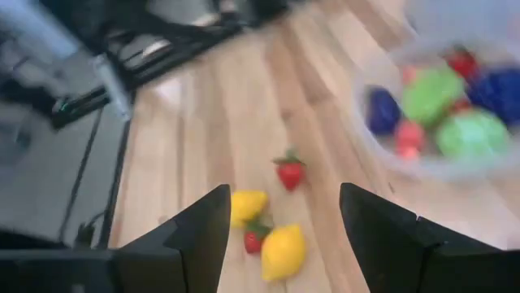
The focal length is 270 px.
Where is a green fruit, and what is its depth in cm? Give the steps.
Position in the image: (435, 89)
Opposite edges: (407, 118), (453, 71)
Span in pixels = sqrt((453 - 407)^2 + (118 - 71)^2) = 66 px
Physical span ≈ 6.6 cm
Depth = focal length * physical span / span in pixels = 270 * 6.6 / 66 = 27.0 cm
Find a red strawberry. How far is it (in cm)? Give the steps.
Position in the image: (291, 166)
Opposite edges: (282, 158), (299, 182)
Span in pixels = sqrt((299 - 282)^2 + (182 - 158)^2) = 29 px
Physical span ≈ 3.5 cm
Depth = focal length * physical span / span in pixels = 270 * 3.5 / 29 = 32.6 cm
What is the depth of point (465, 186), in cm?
25.6
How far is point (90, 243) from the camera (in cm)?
39.3
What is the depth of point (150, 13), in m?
0.259
